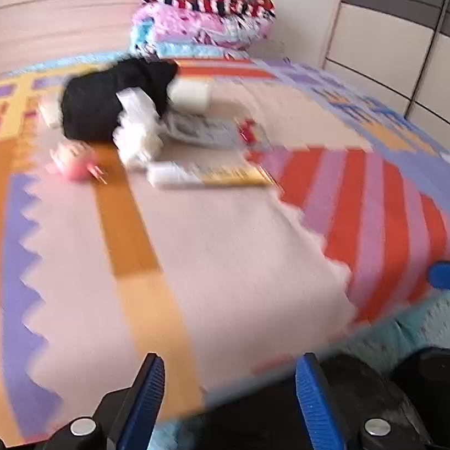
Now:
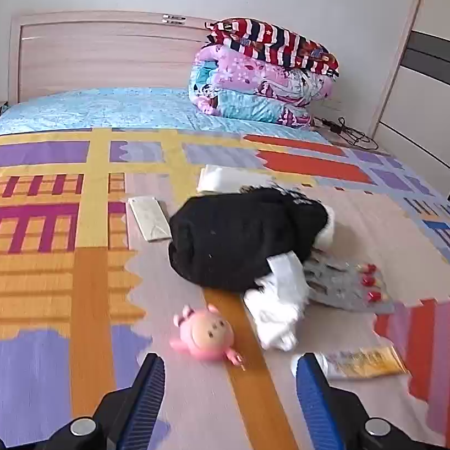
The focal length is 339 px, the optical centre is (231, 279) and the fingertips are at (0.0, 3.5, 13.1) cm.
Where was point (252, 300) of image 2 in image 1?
[117, 135]
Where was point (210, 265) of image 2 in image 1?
[81, 117]
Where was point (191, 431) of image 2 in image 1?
[54, 226]
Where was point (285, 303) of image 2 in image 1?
[135, 124]
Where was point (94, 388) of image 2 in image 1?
out of view
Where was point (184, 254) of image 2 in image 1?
[65, 116]
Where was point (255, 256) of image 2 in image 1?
[111, 98]
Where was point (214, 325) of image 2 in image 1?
[76, 147]
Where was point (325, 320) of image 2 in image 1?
[193, 154]
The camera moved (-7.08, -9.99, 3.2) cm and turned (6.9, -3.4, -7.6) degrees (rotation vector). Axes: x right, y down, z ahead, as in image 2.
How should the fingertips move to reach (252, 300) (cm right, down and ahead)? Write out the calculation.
Match in image 1: (117, 135)
Lens distortion: too large to triangulate
Depth by eye ≈ 20.9 cm
Right of the camera = (x - centre x) · depth / focal length = (252 - 231) · 20.9 / 339 = 1.3 cm
Down from the camera = (y - centre y) · depth / focal length = (300 - 279) · 20.9 / 339 = 1.3 cm
Offset = (right, down, depth) - fingertips = (1.3, 1.3, 20.9) - (0.0, 3.5, 13.1) = (1.3, -2.2, 7.8) cm
Between the fingers? no
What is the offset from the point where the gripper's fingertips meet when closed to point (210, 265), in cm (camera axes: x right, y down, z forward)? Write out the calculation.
Match in image 1: (81, 117)
Lens distortion: too large to triangulate
Depth by eye ≈ 20.4 cm
Right of the camera = (x - centre x) · depth / focal length = (210 - 231) · 20.4 / 339 = -1.3 cm
Down from the camera = (y - centre y) · depth / focal length = (265 - 279) · 20.4 / 339 = -0.8 cm
Offset = (right, down, depth) - fingertips = (-1.3, -0.8, 20.4) - (0.0, 3.5, 13.1) = (-1.3, -4.3, 7.3) cm
Between the fingers? no
